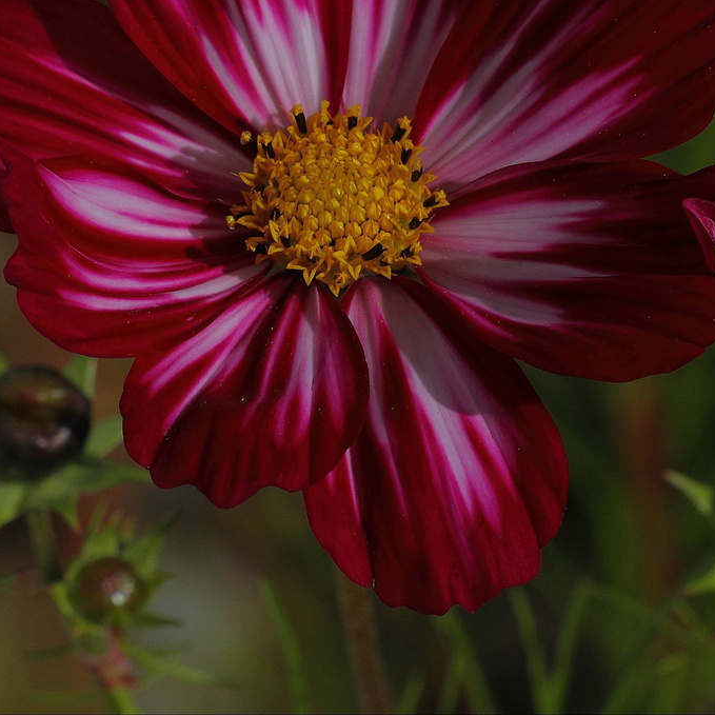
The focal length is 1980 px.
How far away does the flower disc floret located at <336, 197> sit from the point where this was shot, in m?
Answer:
about 0.164 m
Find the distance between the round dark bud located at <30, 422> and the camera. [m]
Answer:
about 0.160 m
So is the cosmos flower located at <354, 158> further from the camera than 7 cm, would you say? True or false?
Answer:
true
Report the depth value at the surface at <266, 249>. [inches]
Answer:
about 6.6 in
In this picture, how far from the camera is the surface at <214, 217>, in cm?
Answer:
about 17.1 cm
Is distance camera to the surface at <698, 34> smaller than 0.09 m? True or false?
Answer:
false
